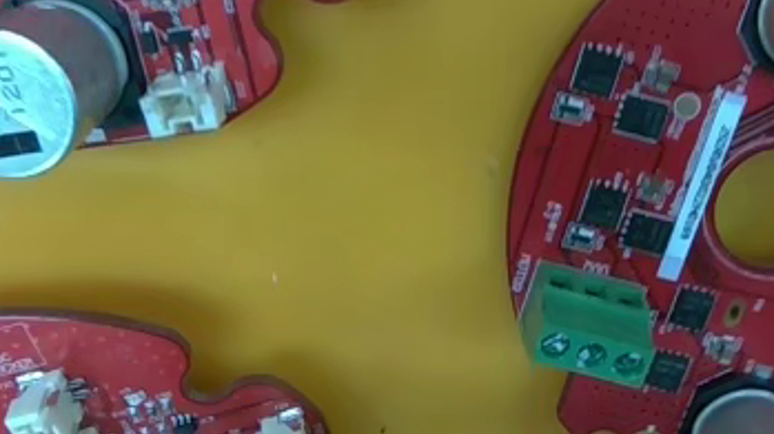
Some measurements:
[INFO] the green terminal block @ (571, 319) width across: 1.8 centimeters.
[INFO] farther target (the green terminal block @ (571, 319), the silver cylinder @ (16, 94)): The green terminal block.
